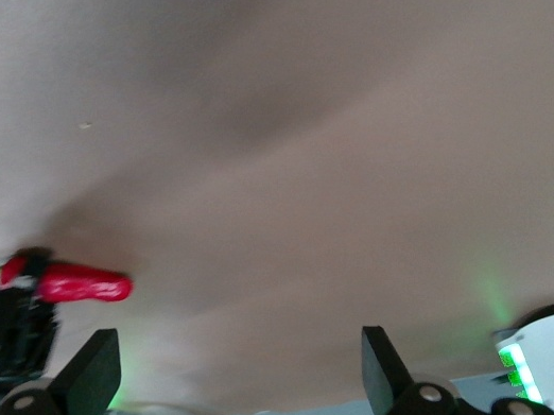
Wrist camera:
1. Could you tell me how far to the left or right the pepper is from the fingers?
a: right: 203 millimetres
b: left: 203 millimetres
b
2. Ignoring left-right and up-down, how far ahead of the fingers along the tool axis is the pepper?
a: 431 millimetres
b: 268 millimetres
c: 1115 millimetres
d: 693 millimetres
b
